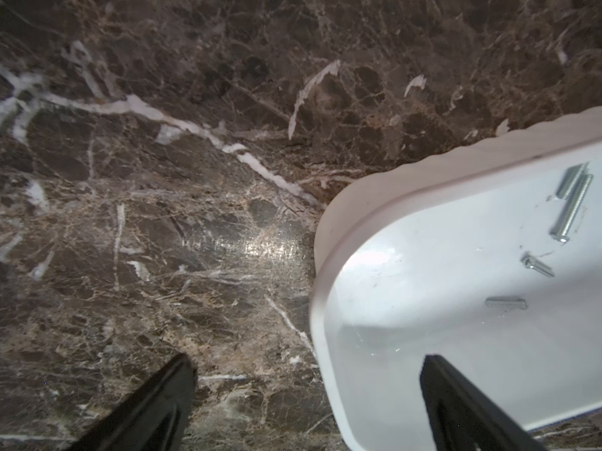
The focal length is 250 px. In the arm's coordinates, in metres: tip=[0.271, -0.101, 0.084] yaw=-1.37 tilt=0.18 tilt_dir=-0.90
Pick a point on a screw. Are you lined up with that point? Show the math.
Screw: pixel (561, 230)
Going straight down, the gripper lands at: (289, 262)
Gap right in the picture ~ 0.189 m
Gap up in the picture ~ 0.012 m
Picture right, in the arm's axes = (cos(yaw), sin(yaw)) = (cos(-1.37), sin(-1.37)) = (0.199, -0.980)
Picture up, in the arm's axes = (-sin(yaw), cos(yaw)) = (0.980, 0.199)
Move = gap right * picture right + gap up * picture up = 0.189 * (0.199, -0.980) + 0.012 * (0.980, 0.199) = (0.049, -0.183) m
New position = tip + move = (0.271, -0.101) + (0.049, -0.183) = (0.320, -0.284) m
Distance to move = sqrt(0.049**2 + (-0.183)**2) = 0.189 m
Lined up (within 0.02 m)? 0.189 >= 0.02, so no
